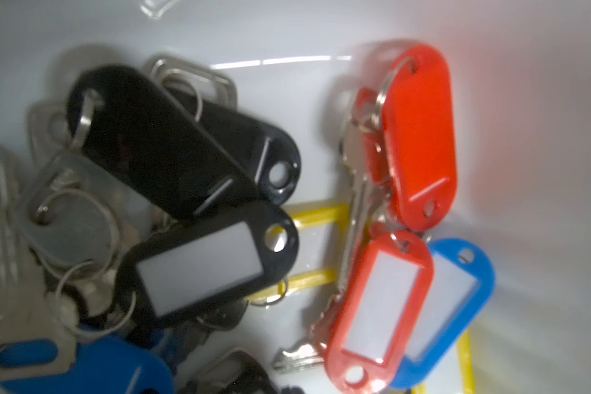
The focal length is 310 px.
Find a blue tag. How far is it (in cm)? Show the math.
Position in the image: (461, 291)
Edge pixels: (433, 368), (468, 241)
Apparent size = sqrt((468 - 433)^2 + (368 - 241)^2) = 132 px
Real size: about 3.7 cm
Distance from the camera = focal length * real size / apparent size = 310 * 3.7 / 132 = 8.7 cm
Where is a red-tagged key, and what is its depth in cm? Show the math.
Position in the image: (386, 292)
Edge pixels: (344, 392), (406, 231)
Apparent size = sqrt((406 - 344)^2 + (392 - 231)^2) = 173 px
Real size: about 4.8 cm
Distance from the camera = focal length * real size / apparent size = 310 * 4.8 / 173 = 8.6 cm
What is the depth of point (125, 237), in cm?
8.0
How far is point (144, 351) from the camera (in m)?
0.084
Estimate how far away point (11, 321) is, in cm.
7.8
